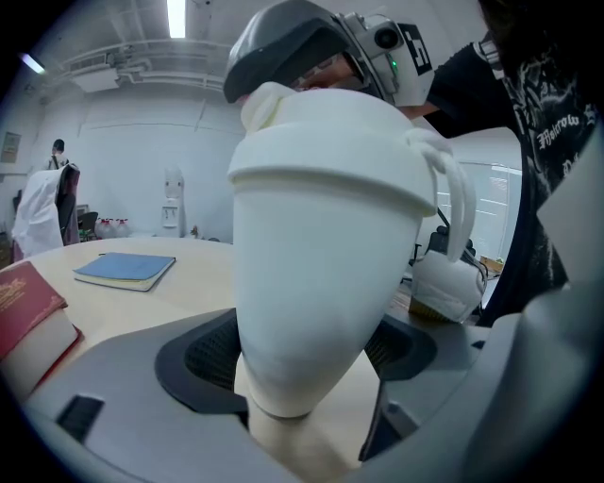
Are the camera and point (245, 341) less than 0.02m apart?
(A) Yes
(B) No

(B)

How far does the white travel cup seen at (321, 284) lie from the point of view of this shot?
(A) 0.07m
(B) 0.04m

(B)

Estimate the distance from the camera to point (268, 275).
(A) 0.04m
(B) 0.09m

(A)

Which is the closer of the two, point (169, 226) or point (210, 231)?
(A) point (169, 226)
(B) point (210, 231)

(A)

